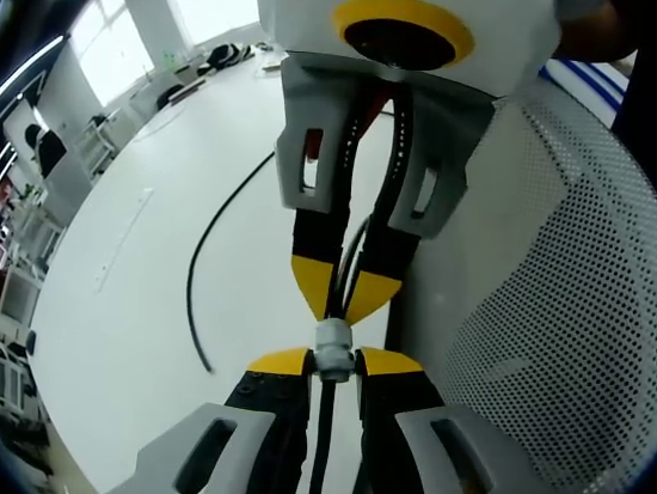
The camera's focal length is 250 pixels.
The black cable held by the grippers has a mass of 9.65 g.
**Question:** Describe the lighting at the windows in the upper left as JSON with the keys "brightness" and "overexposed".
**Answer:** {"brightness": "very bright", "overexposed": true}

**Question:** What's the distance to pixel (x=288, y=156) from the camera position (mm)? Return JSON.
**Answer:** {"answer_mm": 97}

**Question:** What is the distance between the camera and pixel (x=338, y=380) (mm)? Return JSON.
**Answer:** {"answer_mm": 112}

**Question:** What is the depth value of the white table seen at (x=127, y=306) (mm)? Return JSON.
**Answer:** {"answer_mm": 338}

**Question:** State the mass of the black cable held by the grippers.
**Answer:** The black cable held by the grippers has a mass of 9.65 g.

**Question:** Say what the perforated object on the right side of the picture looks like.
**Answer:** It looks like a light grey or white mesh basket or bin with many small holes.

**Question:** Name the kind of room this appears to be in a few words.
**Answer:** An office or lab workspace

